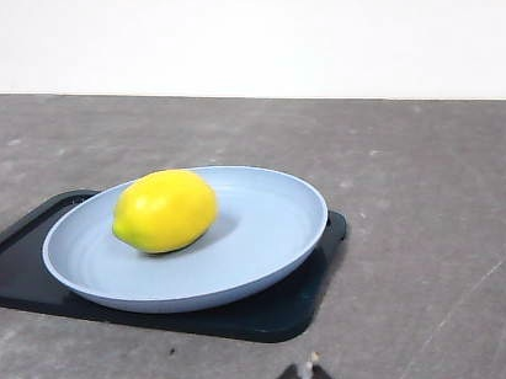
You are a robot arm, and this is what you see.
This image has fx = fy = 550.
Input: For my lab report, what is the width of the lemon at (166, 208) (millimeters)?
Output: 72
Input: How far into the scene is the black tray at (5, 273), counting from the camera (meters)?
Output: 0.403
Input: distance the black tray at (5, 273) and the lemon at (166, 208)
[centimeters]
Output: 13.2
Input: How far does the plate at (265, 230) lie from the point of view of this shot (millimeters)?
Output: 423
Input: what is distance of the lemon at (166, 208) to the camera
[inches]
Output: 14.9
